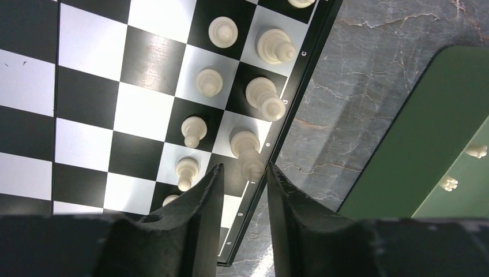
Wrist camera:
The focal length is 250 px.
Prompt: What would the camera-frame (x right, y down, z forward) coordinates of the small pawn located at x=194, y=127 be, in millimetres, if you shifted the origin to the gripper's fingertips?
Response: (-31, -26, 4)

